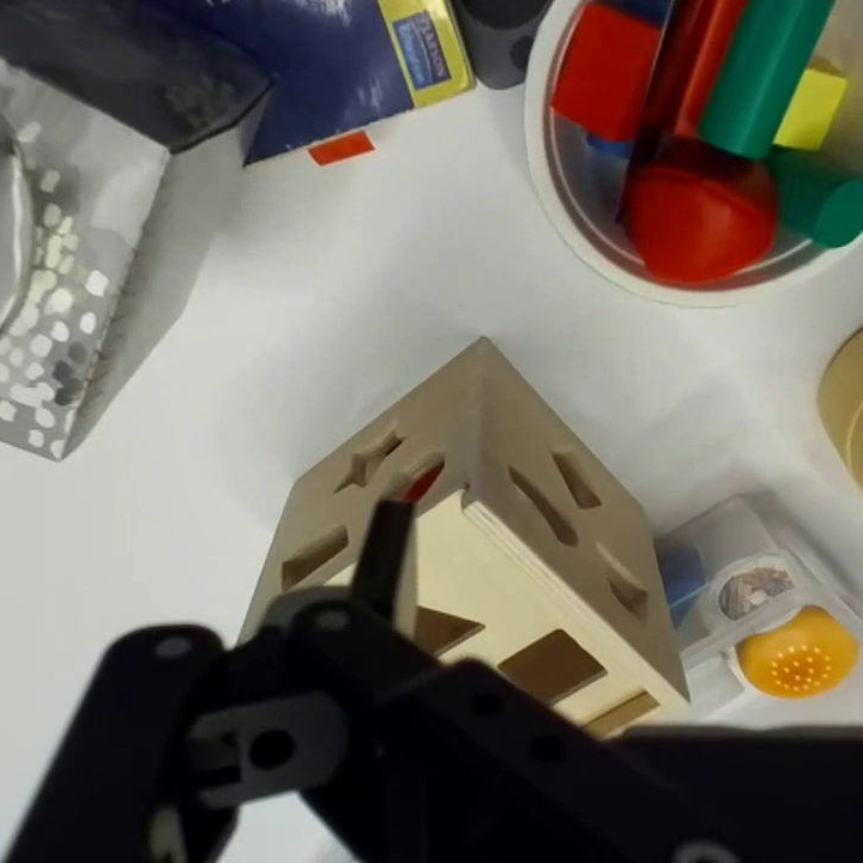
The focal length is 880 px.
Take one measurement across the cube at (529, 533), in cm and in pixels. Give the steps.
True size ≈ 19.1 cm
Endpoints: (307, 471), (658, 570)
Apparent size = sqrt((658 - 307)^2 + (570 - 471)^2) = 365 px
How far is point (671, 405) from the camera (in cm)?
46.3
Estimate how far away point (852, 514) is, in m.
0.499
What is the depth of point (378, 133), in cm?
38.6
